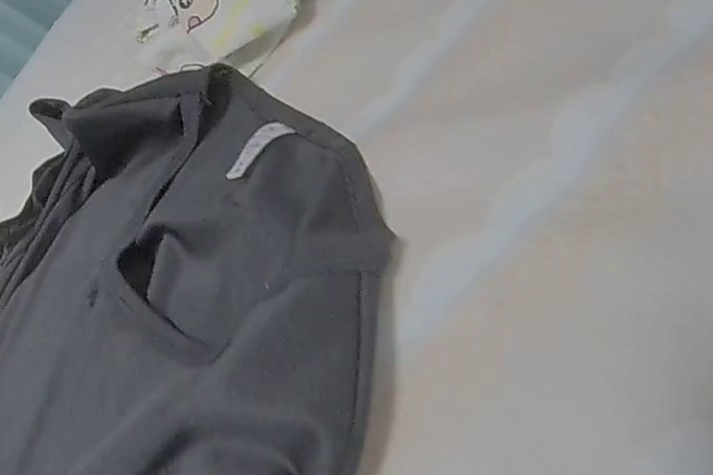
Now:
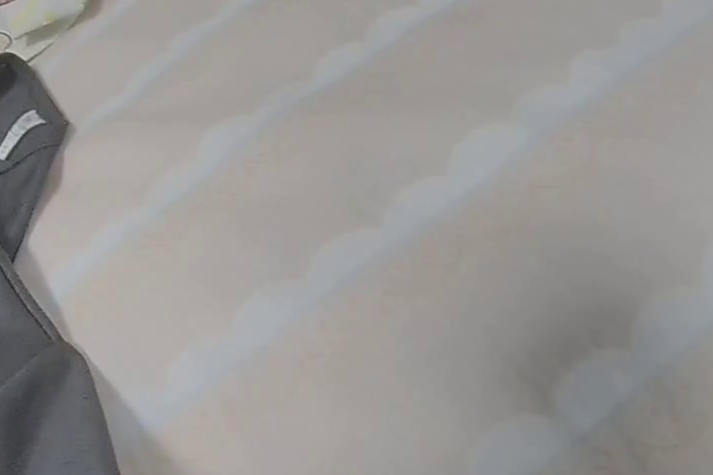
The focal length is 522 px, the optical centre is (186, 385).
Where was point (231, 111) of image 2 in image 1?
[578, 83]
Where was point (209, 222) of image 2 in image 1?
[620, 239]
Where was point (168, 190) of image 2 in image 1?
[527, 200]
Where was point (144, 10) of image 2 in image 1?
out of view
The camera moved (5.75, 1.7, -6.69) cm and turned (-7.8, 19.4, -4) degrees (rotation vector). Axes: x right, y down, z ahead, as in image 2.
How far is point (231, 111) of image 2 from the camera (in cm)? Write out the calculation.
In image 1: (578, 83)
Lens distortion: too large to triangulate
Estimated depth ≈ 20.0 cm
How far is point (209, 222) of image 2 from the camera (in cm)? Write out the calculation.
In image 1: (620, 239)
Lens distortion: too large to triangulate
Estimated depth ≈ 18.7 cm
